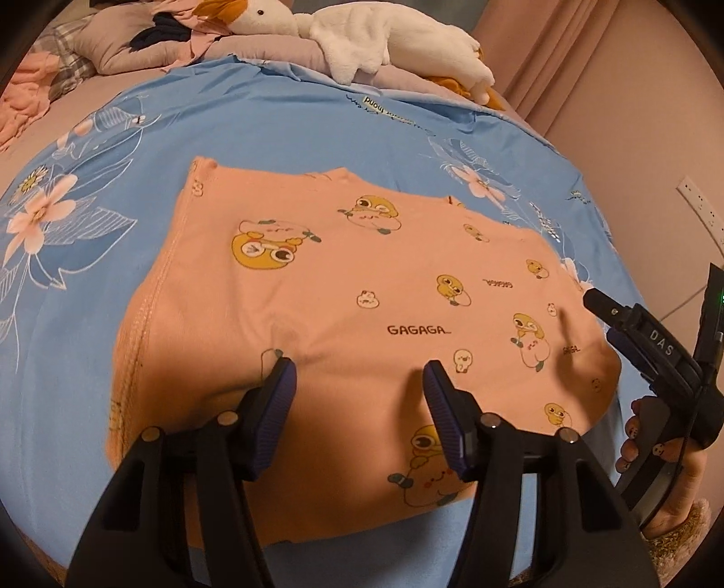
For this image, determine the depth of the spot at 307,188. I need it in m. Approx. 0.18 metres
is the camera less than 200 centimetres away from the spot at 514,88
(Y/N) Y
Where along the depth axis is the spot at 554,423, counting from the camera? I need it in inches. Approx. 5 inches
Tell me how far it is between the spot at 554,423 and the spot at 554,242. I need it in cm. Approx. 31 centimetres
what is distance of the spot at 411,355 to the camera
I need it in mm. Approx. 132 millimetres
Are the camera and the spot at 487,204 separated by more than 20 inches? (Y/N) N
